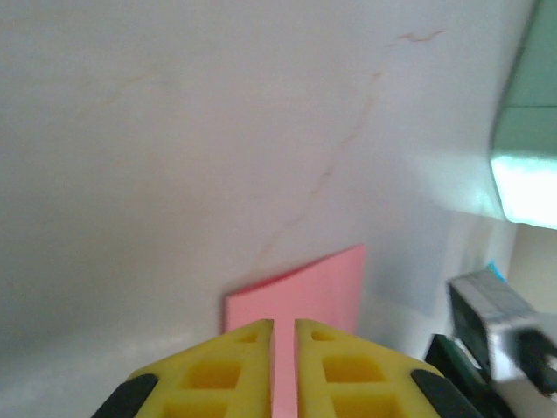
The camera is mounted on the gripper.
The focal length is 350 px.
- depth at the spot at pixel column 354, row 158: 171 millimeters.
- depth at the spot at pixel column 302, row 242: 155 millimeters.
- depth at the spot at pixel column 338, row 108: 153 millimeters.
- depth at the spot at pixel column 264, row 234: 136 millimeters.
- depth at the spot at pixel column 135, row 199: 96 millimeters.
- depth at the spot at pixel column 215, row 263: 121 millimeters.
